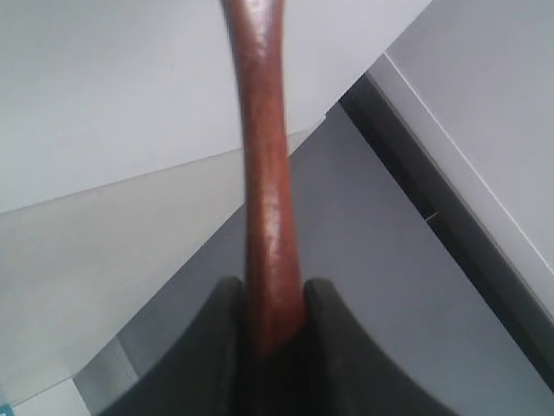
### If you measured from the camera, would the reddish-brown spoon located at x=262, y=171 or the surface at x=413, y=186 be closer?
The reddish-brown spoon located at x=262, y=171.

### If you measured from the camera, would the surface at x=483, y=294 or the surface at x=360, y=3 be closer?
The surface at x=360, y=3.

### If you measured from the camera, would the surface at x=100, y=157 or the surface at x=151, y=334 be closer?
The surface at x=100, y=157.

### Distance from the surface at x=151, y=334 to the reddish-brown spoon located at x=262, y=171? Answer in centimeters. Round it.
173 centimeters.

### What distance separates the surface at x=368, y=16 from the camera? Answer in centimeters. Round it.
53 centimeters.

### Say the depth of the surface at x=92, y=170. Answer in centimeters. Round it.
47 centimeters.

